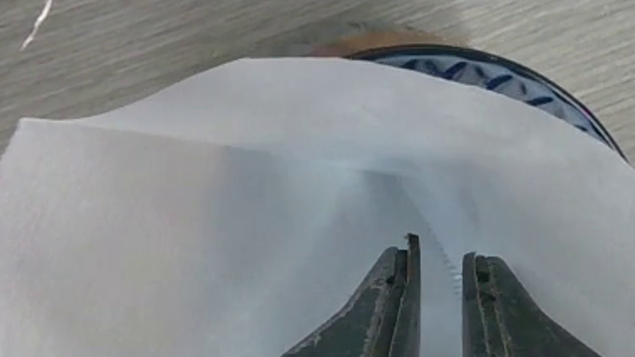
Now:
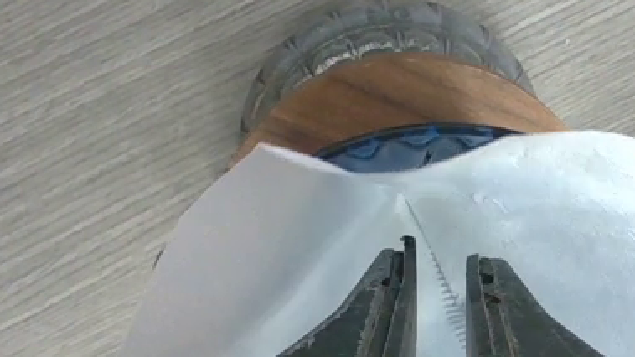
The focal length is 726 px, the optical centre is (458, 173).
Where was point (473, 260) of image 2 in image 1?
moved
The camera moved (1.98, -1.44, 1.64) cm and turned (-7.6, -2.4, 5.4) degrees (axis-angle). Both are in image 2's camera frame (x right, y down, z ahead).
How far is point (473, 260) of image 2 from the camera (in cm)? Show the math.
Match in image 1: it moved, so can't triangulate
Depth ≈ 13.4 cm
